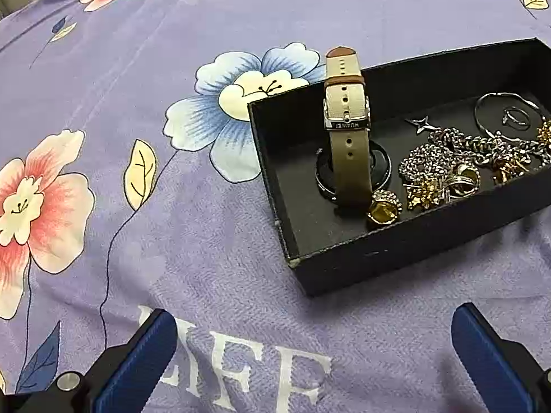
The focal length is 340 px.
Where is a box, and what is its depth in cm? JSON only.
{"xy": [332, 250], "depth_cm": 11.9}
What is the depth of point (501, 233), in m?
0.154
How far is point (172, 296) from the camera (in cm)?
14.9
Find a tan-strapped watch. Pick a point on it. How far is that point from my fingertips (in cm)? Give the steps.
Where the fingertips would meet: pixel (313, 301), depth ≈ 13.1 cm
Tan-strapped watch: pixel (347, 116), depth ≈ 13.7 cm
Ahead = object depth - fingertip depth = 13.7 - 13.1 = 0.6 cm
Right of the fingertips ≈ 1.4 cm
Down from the fingertips ≈ -7.4 cm
Distance = √(ahead² + right² + down²) = √(0.6² + 1.4² + (-7.4)²) = 7.6 cm
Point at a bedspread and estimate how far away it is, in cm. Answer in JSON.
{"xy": [92, 189], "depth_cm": 19.8}
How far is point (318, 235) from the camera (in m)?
0.170
